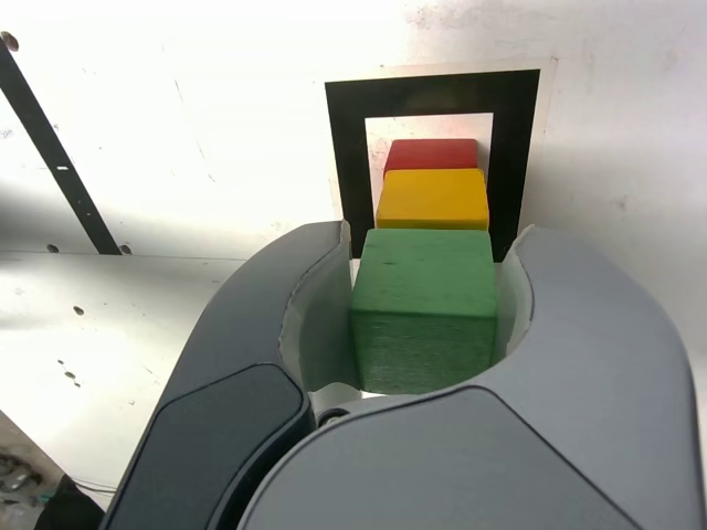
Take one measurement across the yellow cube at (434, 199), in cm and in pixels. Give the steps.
True span ≈ 4.0 cm
Opposite edges: (380, 199), (486, 199)
Apparent span = 486 − 380 = 106 px
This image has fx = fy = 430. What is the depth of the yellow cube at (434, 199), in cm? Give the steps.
Distance from the camera = focal length × true span ÷ apparent span = 430 × 4.0 ÷ 106 = 16.2 cm
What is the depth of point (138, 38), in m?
0.211
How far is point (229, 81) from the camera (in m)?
0.216
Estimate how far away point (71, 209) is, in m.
0.292
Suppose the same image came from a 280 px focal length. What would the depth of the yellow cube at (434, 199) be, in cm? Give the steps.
Distance from the camera = focal length × true span ÷ apparent span = 280 × 4.0 ÷ 106 = 10.6 cm
